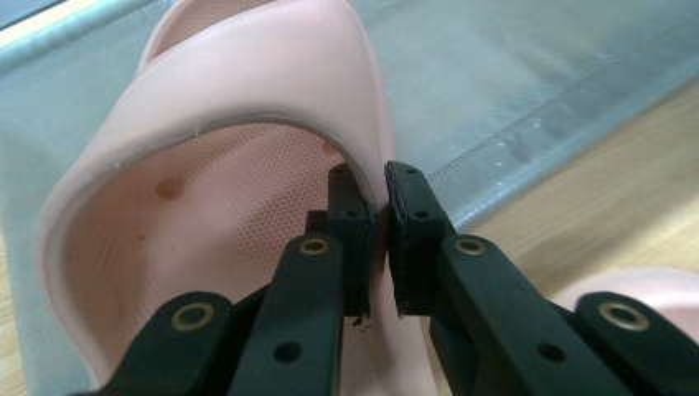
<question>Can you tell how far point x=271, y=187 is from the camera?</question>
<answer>~15.9 centimetres</answer>
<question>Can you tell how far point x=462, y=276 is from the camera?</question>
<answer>~6.6 centimetres</answer>
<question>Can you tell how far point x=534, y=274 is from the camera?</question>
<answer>~14.8 centimetres</answer>
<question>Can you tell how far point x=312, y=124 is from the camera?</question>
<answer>~8.2 centimetres</answer>
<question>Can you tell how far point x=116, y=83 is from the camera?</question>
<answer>~21.7 centimetres</answer>
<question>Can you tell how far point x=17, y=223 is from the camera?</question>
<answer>~18.5 centimetres</answer>
